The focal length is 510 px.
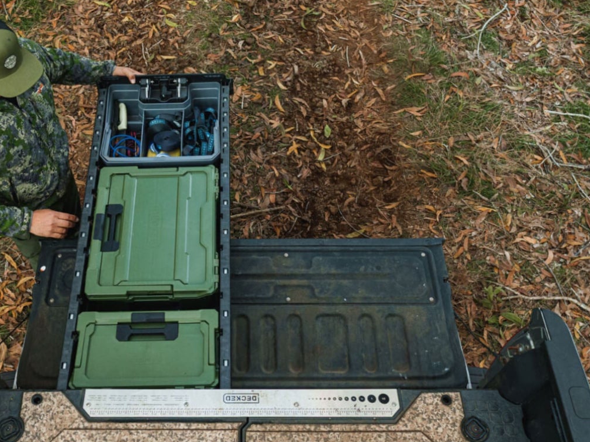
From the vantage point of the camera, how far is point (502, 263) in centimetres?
581

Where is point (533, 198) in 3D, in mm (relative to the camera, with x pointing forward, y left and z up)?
(6214, -2682, 263)

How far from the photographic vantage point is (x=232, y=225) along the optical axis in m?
5.76

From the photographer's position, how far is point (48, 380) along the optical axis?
12.3 ft

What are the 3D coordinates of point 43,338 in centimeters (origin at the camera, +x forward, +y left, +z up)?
(386, 198, -92)

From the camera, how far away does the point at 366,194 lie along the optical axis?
610 cm

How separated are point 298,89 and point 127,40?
2.51m

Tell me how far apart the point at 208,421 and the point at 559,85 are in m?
6.34

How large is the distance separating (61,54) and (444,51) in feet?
16.5

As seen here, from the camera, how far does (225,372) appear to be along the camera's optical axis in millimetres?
3232

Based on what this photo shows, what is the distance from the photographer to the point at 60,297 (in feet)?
13.1

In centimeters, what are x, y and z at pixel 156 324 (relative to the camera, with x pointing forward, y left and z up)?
(337, 94, -69)

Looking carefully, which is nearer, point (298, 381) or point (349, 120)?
point (298, 381)

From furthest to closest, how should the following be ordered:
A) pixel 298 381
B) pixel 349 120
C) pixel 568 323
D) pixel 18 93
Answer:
pixel 349 120 → pixel 568 323 → pixel 298 381 → pixel 18 93

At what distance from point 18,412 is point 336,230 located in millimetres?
3863

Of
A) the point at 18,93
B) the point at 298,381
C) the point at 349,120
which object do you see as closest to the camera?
the point at 18,93

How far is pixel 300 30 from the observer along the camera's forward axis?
7.18 meters

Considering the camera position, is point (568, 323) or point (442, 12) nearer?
point (568, 323)

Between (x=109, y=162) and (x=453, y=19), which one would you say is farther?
(x=453, y=19)

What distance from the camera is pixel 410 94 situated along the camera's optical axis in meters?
6.80

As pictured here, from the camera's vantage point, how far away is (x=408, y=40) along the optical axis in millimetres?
7194

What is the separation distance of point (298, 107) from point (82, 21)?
11.1 feet

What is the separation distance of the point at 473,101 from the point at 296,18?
2.64 metres
